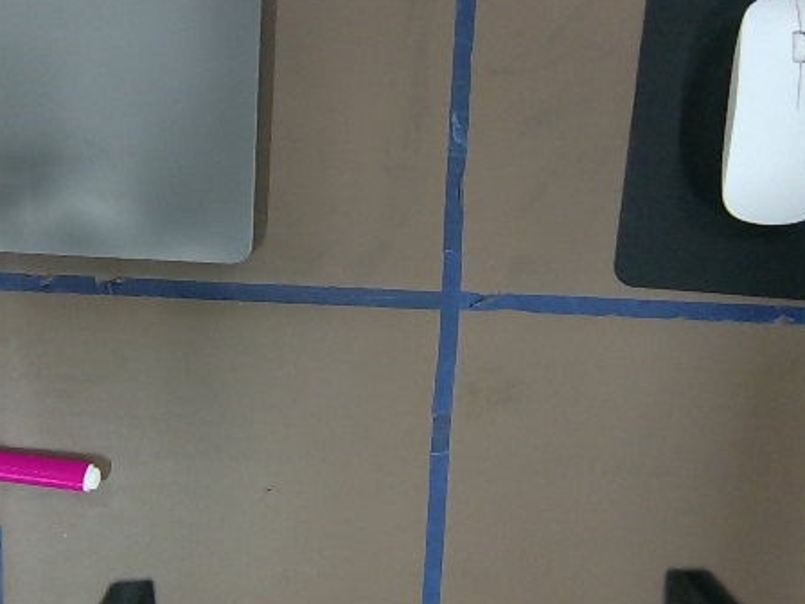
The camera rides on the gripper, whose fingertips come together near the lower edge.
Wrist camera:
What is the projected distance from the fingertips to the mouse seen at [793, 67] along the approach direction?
26.0 cm.
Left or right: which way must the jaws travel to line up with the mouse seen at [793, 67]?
Right.
